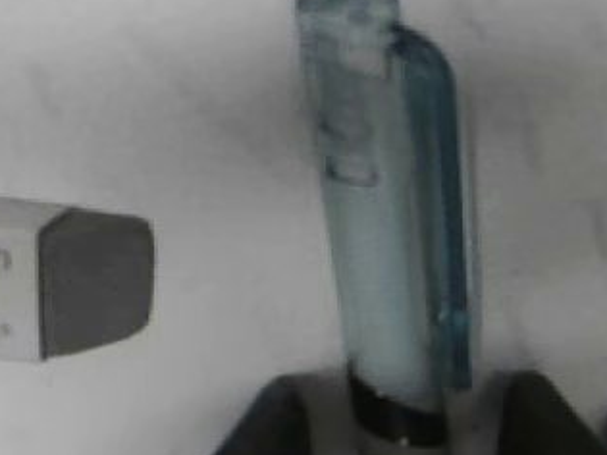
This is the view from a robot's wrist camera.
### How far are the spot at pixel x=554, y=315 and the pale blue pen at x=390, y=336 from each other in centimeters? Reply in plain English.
As the crow flies, the spot at pixel x=554, y=315 to the pale blue pen at x=390, y=336 is 2.1cm.

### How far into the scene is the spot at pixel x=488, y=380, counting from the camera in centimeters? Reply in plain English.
The spot at pixel x=488, y=380 has a depth from the camera of 11.3cm.

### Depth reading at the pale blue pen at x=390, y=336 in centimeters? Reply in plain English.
The camera is separated from the pale blue pen at x=390, y=336 by 10.4cm.

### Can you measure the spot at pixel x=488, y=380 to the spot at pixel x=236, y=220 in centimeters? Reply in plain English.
The straight-line distance between the spot at pixel x=488, y=380 and the spot at pixel x=236, y=220 is 3.6cm.

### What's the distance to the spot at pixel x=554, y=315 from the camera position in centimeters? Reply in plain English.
Looking through the camera, the spot at pixel x=554, y=315 is about 10.9cm away.

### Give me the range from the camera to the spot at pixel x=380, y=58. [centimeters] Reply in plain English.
Relative to the camera, the spot at pixel x=380, y=58 sits at a depth of 9.6cm.

